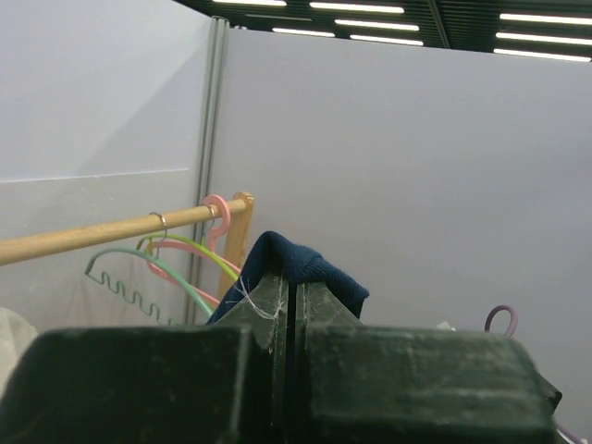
Q1. How far away does the point at x=32, y=22 sit from the point where this was shot?
(A) 552 mm
(B) 261 mm
A1. (A) 552 mm

Q2. Depth to the point at x=431, y=106, please.
(A) 1100 mm
(B) 721 mm
(C) 472 mm
A2. (B) 721 mm

Q3. The point at x=433, y=225 — depth?
(A) 1370 mm
(B) 755 mm
(C) 2484 mm
(D) 4504 mm
A3. (B) 755 mm

Q4. Which is the more faraway one, the point at x=36, y=125 or the point at x=339, y=102?
(A) the point at x=339, y=102
(B) the point at x=36, y=125
A4. (A) the point at x=339, y=102

Q5. is the point at x=228, y=63 behind the point at x=262, y=273 depth-wise
(A) No
(B) Yes
A5. (B) Yes

